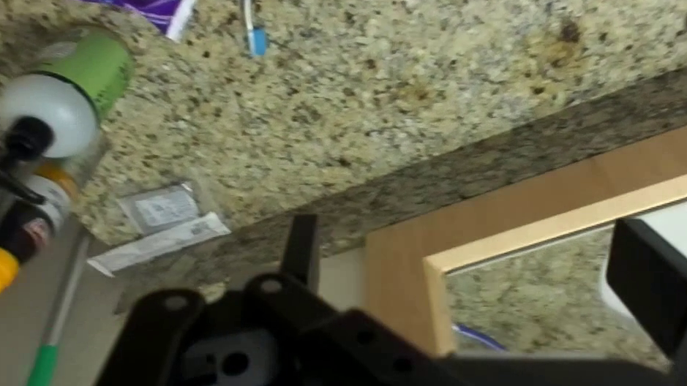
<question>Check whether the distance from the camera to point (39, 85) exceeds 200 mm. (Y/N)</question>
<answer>Y</answer>
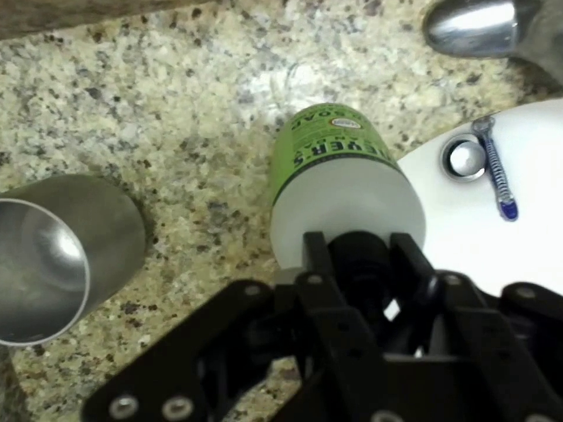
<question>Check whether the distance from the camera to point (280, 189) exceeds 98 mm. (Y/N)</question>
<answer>Y</answer>
